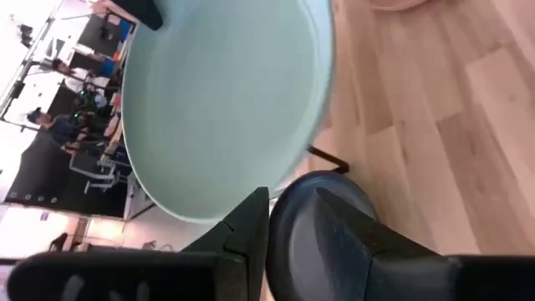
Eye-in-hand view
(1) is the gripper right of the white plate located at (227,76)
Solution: Yes.
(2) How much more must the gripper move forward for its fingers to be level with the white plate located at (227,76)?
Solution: 12.3 centimetres.
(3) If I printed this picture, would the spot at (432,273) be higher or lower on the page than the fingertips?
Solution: Lower.
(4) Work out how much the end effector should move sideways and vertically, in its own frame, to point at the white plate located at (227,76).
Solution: Left: 4.3 centimetres and up: 3.9 centimetres.
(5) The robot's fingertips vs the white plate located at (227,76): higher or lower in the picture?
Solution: Lower.
